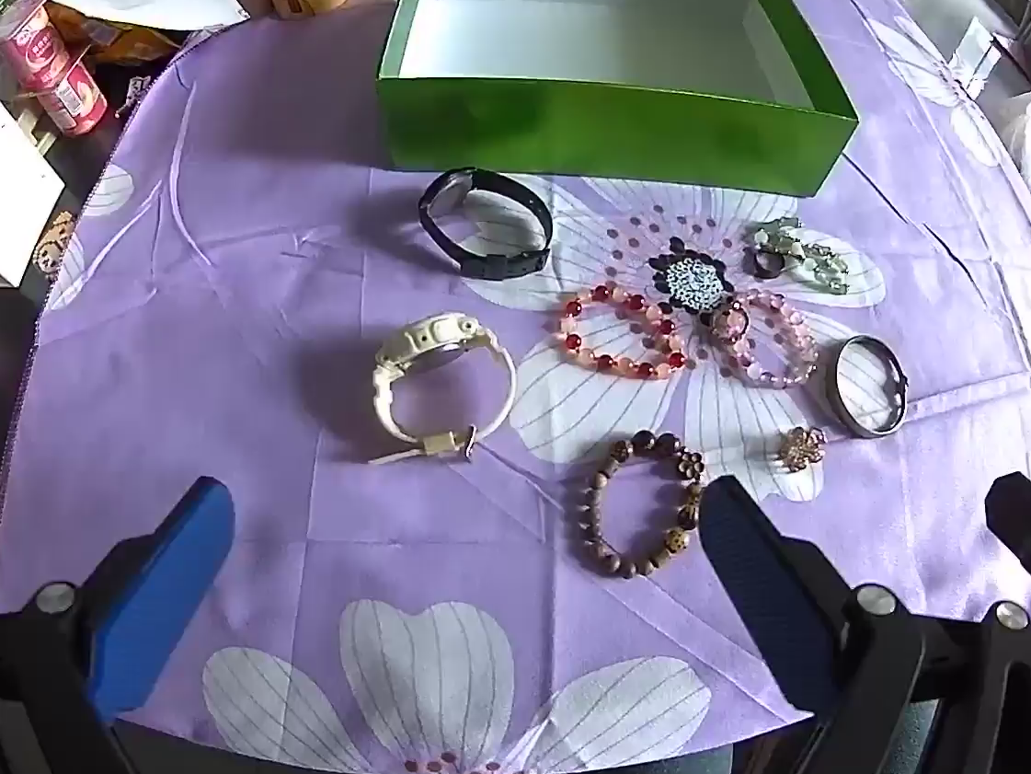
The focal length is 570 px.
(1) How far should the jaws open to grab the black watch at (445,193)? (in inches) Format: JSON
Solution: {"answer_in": 2.8}
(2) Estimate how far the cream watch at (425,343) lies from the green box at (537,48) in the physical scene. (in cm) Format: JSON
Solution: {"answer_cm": 26.7}
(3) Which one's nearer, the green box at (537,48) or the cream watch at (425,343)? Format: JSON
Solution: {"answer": "cream watch"}
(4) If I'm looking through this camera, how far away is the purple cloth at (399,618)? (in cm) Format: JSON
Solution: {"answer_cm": 22.1}
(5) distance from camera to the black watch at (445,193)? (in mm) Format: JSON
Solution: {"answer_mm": 305}
